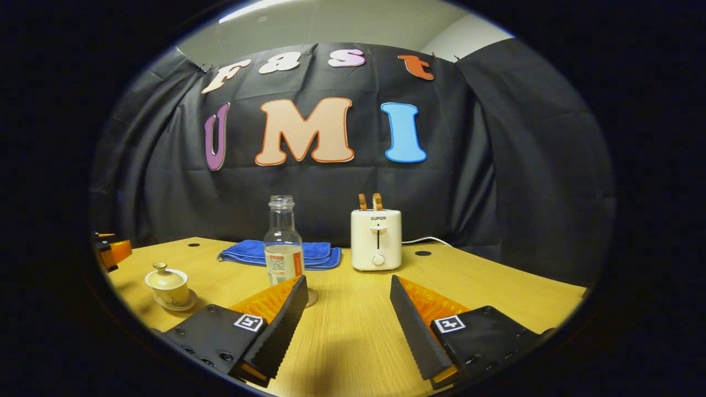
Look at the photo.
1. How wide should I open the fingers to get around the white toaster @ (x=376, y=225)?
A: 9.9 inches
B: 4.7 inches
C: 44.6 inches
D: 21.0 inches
B
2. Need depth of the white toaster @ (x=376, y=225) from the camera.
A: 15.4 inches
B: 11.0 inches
A
